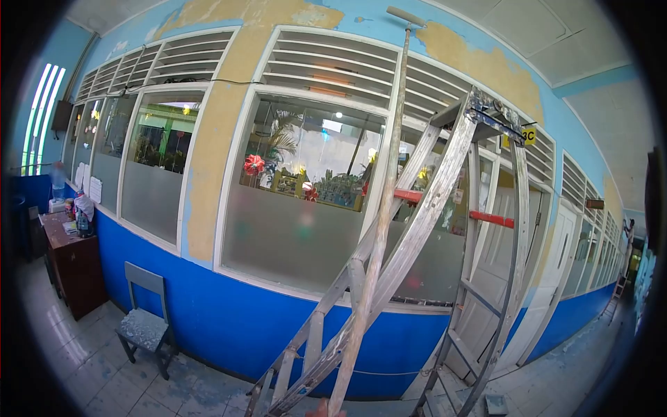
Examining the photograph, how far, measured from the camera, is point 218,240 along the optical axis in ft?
3.513

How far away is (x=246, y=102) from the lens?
1.008 metres

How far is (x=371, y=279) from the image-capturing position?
1.112ft

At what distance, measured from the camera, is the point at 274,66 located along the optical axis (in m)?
1.092

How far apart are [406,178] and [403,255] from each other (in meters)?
0.372

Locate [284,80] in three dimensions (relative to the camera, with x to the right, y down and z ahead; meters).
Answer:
(-0.310, -0.737, 1.116)

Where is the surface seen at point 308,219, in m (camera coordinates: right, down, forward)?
(-0.166, 0.105, 1.268)

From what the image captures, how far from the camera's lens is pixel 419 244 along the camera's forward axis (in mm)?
432

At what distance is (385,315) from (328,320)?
0.566m

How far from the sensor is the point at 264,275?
1.145 metres

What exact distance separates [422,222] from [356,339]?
0.886 ft

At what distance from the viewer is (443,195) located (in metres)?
0.428

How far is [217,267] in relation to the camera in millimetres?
1091

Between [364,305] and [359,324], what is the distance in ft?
0.112

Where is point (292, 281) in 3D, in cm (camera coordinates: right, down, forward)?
(-25.3, 46.3, 117.6)

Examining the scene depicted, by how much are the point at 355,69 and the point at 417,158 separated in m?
0.808

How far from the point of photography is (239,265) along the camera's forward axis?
3.704 ft
